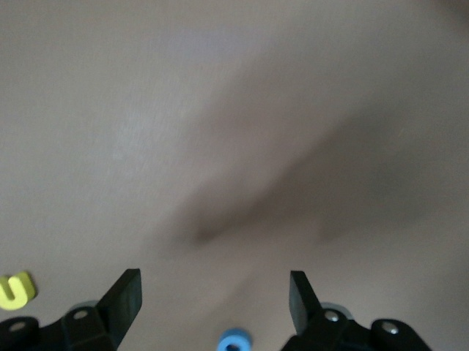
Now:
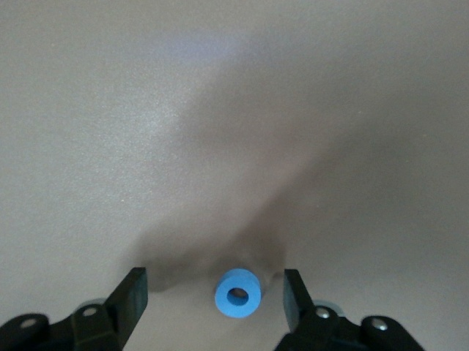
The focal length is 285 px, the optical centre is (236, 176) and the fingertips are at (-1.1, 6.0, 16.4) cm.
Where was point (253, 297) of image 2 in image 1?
[244, 348]
